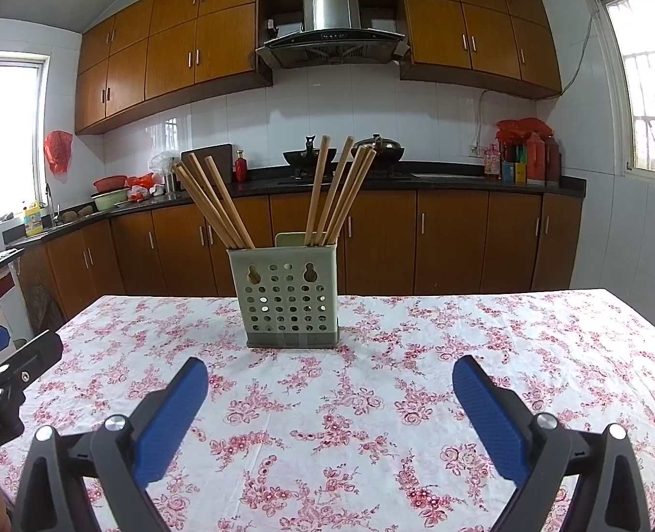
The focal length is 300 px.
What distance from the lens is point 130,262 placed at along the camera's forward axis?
1632mm

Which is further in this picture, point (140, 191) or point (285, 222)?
point (140, 191)

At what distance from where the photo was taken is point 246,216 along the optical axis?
1.505 metres

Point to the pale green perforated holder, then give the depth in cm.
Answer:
(288, 297), 35.9 cm

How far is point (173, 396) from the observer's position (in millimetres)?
82

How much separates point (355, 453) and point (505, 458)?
7.72 inches

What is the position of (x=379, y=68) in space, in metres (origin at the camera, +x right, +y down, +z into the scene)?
(0.351, -1.356, 1.687)

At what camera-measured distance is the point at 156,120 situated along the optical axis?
6.127 feet

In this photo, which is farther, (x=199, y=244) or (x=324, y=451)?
(x=199, y=244)

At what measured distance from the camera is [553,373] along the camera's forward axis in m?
0.276

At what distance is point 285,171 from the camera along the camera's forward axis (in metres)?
1.945

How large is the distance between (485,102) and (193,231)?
6.995ft

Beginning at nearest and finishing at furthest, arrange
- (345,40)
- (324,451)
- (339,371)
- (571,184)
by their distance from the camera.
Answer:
(324,451)
(339,371)
(345,40)
(571,184)

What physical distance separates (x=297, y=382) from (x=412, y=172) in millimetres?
1874

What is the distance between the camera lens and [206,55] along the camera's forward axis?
1.368m

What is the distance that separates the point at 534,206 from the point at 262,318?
166.3 cm

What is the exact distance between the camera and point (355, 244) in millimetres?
1524

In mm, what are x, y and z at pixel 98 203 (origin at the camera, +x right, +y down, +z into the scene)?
(-1762, -507, 1753)
